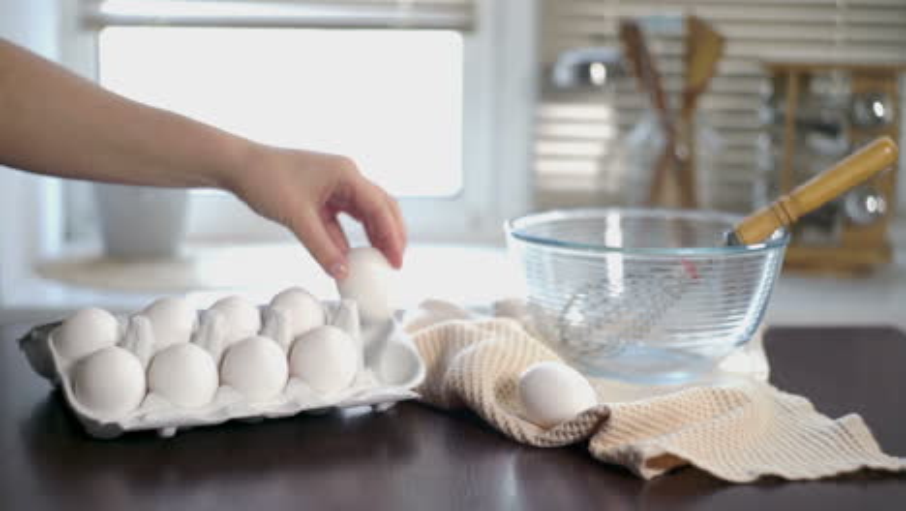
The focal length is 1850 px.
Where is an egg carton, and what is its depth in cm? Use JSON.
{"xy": [225, 405], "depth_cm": 115.3}
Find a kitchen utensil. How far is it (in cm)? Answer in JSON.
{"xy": [663, 277], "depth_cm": 125.5}
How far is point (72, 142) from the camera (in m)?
1.26
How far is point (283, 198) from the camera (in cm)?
128.1
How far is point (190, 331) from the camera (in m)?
1.20
